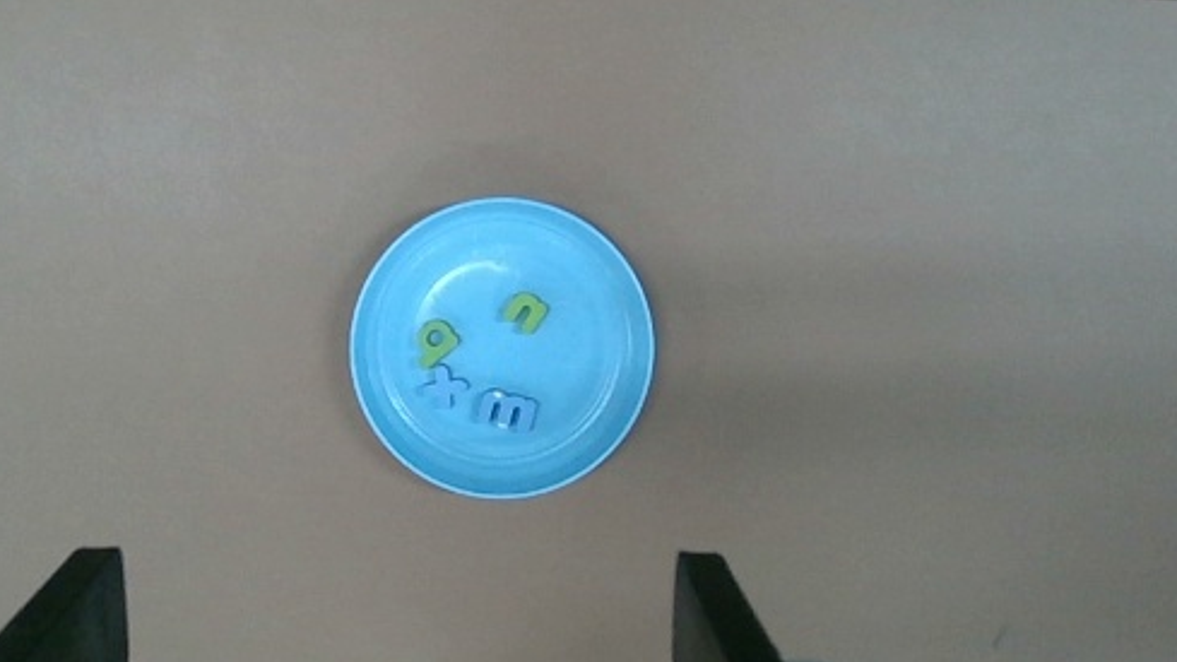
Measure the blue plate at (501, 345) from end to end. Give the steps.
Physical size: about 19.8 cm
Edge pixels: (352, 347), (653, 347)
Size in the image = 653 - 352 = 301 px
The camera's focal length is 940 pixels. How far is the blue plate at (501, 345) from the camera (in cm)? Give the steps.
Distance = focal length * physical size / size in the image = 940 * 19.8 / 301 = 61.8 cm
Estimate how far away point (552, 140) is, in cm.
63.3
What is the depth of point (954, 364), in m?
0.645
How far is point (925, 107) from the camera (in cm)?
63.4
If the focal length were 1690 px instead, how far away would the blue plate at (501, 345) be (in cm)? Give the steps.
Distance = focal length * physical size / size in the image = 1690 * 19.8 / 301 = 111.2 cm
